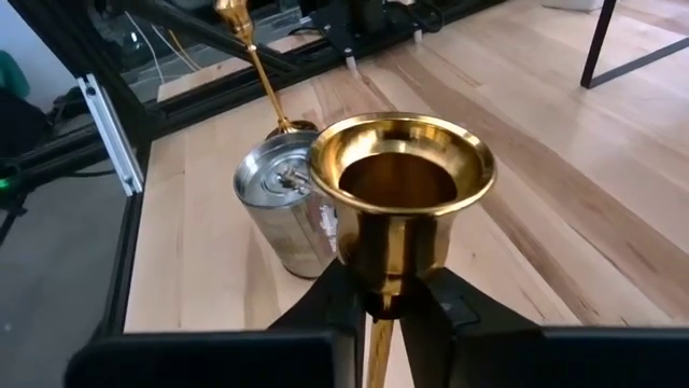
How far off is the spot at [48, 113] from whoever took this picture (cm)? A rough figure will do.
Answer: 278 centimeters
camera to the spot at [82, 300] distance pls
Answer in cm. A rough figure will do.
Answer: 146 centimeters
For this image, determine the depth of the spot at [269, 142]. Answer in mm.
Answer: 265 millimeters
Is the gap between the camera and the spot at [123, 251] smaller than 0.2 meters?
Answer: no
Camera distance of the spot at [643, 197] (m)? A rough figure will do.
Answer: 0.26 meters
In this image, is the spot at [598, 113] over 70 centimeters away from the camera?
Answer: no
